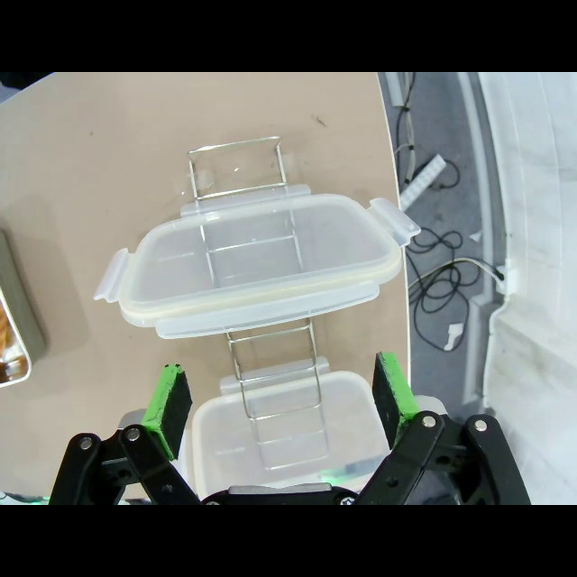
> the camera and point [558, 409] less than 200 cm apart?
Yes
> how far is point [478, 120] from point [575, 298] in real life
100 cm
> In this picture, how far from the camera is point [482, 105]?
130 cm
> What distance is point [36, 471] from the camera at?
37 cm
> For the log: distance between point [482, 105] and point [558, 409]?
154 cm
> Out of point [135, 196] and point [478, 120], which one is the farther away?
Point [478, 120]
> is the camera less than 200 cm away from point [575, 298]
Yes
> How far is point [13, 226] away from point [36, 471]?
40 cm
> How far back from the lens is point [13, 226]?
27 cm
